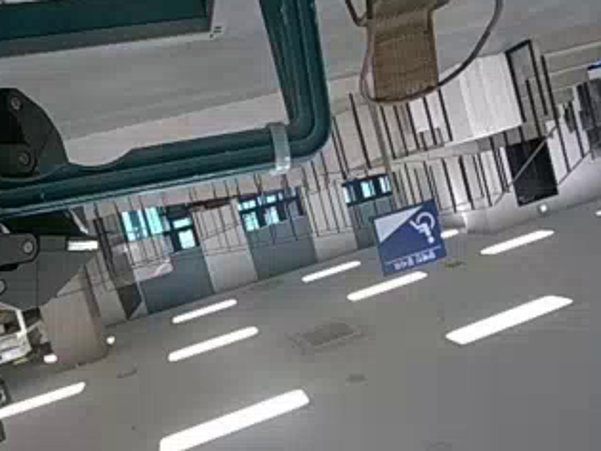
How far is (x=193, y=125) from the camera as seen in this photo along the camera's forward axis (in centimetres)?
407.6

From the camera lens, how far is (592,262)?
4663 mm

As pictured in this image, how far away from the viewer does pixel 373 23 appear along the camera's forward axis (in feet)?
5.30

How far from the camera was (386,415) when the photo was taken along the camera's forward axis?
116.03 inches

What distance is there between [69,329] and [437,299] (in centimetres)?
510.5

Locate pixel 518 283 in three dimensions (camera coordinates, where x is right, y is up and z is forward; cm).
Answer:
(233.1, -63.2, 466.2)

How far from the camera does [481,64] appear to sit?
15.953 ft

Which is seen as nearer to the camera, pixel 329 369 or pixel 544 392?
pixel 544 392

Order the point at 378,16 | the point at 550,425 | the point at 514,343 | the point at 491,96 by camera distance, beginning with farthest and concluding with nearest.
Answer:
the point at 491,96 → the point at 514,343 → the point at 550,425 → the point at 378,16

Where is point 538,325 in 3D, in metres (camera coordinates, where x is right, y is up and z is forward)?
(1.979, -0.840, 3.614)

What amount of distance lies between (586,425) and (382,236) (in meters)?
1.94

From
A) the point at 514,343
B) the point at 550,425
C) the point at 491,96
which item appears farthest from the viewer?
the point at 491,96

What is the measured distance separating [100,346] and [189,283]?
2.11m

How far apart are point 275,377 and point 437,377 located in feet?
4.86

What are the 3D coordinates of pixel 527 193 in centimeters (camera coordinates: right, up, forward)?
(369.8, 51.6, 711.6)

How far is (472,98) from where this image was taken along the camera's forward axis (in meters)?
4.86

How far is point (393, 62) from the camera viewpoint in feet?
6.25

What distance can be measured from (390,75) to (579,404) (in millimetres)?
2253

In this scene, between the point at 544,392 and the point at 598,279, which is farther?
the point at 598,279

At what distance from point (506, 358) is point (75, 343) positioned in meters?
5.58

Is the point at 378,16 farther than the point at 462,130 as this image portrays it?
No

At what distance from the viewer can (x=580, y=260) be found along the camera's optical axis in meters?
4.79

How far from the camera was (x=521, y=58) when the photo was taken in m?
5.04
